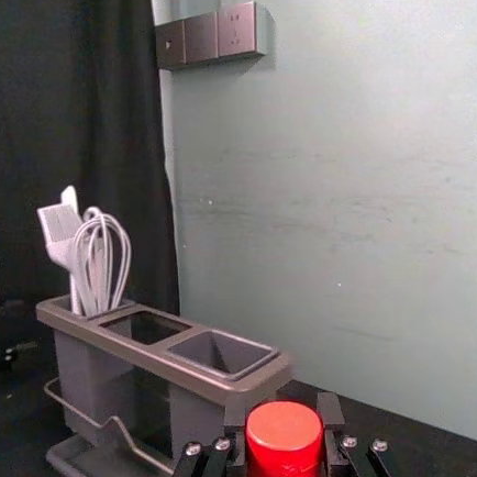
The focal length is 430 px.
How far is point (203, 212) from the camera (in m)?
1.003
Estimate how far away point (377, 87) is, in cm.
72.3
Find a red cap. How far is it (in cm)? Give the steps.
Location: (283, 430)
Endpoints: (247, 450), (321, 450)
Apparent size = 321 − 247 = 74 px
Actual size ≈ 2.4 cm
Depth = focal length × actual size ÷ apparent size = 430 × 2.4 ÷ 74 = 13.9 cm
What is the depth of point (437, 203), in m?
0.704
